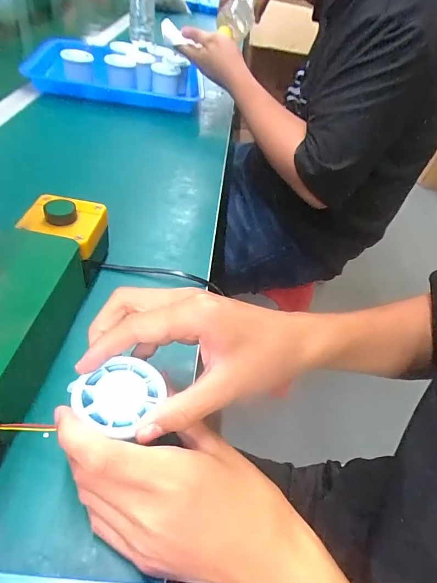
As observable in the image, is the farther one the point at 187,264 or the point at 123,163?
the point at 123,163

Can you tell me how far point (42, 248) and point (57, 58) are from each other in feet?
1.864

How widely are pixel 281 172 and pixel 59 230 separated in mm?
437

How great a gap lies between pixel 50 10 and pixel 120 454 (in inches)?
90.77

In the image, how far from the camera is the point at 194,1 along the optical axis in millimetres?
1623

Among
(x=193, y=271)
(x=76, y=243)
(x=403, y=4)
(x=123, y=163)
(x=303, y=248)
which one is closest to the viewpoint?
(x=76, y=243)

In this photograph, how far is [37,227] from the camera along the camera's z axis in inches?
13.95

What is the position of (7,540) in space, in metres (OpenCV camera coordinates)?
(-0.125, 0.147, 0.226)

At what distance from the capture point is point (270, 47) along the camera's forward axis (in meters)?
1.301

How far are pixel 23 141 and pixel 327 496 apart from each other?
0.662 m

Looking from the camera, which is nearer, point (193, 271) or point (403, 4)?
point (193, 271)

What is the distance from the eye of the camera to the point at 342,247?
778 millimetres

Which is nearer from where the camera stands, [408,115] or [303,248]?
[408,115]

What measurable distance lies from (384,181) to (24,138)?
23.46 inches

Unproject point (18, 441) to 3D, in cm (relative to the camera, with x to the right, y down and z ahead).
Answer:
(-13.5, 10.1, 26.0)

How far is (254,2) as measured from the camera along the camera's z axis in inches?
31.04

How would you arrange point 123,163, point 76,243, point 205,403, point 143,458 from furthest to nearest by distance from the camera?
1. point 123,163
2. point 76,243
3. point 205,403
4. point 143,458

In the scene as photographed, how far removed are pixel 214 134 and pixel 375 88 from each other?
308mm

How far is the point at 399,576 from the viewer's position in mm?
266

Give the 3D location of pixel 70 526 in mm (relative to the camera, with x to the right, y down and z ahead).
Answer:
(-91, 145, 237)

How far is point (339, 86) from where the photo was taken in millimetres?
539

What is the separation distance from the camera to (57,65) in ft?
2.317

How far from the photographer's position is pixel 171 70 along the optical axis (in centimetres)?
74.0
